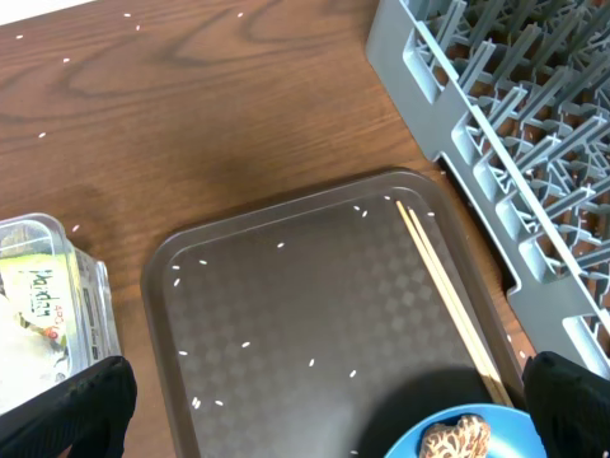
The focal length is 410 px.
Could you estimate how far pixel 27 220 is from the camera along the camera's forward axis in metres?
0.301

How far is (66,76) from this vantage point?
1.487 ft

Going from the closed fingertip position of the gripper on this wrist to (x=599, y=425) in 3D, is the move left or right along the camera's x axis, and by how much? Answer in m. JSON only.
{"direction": "right", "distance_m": 0.046}

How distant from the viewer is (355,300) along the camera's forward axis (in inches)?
15.17

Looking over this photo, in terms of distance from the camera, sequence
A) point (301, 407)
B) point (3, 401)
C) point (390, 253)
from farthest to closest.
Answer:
point (390, 253) > point (301, 407) > point (3, 401)

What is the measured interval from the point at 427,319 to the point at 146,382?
0.840 feet

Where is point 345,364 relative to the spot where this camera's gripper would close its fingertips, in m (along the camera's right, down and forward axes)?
(0.031, 0.088, 0.273)

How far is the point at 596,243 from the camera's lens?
392mm

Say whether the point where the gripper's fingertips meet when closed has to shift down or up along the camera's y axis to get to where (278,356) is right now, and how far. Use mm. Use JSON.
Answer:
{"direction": "down", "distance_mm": 80}

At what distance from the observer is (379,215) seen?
16.17 inches

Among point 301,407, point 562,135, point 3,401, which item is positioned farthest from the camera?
point 562,135

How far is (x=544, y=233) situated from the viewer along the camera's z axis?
31.5 centimetres

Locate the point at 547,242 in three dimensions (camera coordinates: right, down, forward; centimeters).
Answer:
(20.9, 1.2, 34.3)

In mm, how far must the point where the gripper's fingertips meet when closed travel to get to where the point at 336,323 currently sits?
290

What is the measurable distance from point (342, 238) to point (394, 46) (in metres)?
0.200

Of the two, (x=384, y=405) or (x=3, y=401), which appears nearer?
(x=3, y=401)

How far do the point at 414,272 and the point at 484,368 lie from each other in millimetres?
106

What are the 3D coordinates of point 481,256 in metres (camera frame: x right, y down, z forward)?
(0.175, 0.027, 0.400)

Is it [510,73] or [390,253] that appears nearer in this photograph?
[390,253]

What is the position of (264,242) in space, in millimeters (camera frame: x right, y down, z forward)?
(-38, 13, 401)

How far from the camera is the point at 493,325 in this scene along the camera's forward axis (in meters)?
0.376

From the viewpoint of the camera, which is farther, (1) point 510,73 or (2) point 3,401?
(1) point 510,73

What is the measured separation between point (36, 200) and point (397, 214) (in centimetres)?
35.2

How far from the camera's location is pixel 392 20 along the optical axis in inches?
15.62

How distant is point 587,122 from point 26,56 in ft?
1.926

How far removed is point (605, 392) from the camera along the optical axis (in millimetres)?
69

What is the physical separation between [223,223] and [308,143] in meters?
0.123
